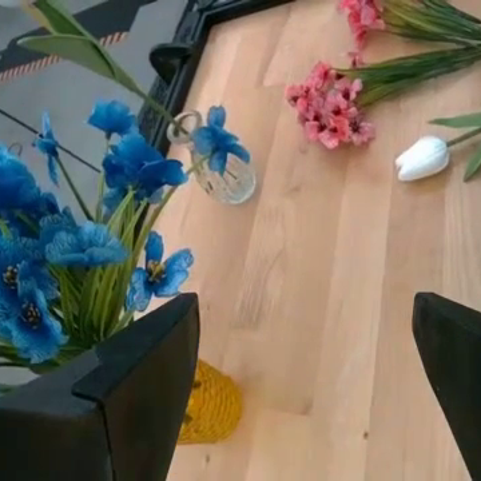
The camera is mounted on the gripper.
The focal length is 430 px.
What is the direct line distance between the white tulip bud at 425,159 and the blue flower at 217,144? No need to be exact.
approximately 23 cm
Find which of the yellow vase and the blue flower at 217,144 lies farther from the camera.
the yellow vase
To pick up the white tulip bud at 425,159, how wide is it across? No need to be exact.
approximately 4 cm
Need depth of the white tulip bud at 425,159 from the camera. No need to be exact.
approximately 38 cm
